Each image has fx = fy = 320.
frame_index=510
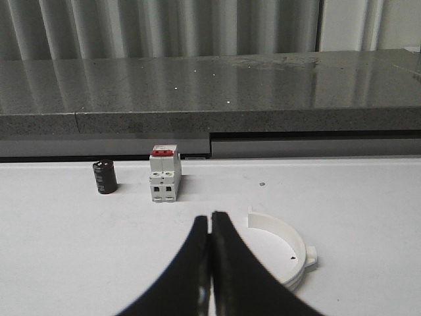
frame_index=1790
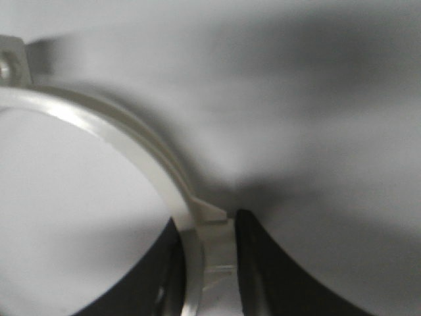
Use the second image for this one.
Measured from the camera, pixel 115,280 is 0.136 meters away.
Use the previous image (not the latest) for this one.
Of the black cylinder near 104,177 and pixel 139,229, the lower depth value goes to pixel 139,229.
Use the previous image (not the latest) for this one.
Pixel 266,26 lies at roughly 1.044 meters from the camera.
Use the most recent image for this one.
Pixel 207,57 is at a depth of 0.113 meters.
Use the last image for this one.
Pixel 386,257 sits 0.120 meters from the camera.
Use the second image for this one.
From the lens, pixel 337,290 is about 0.125 meters away.
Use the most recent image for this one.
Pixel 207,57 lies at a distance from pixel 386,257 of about 0.097 meters.
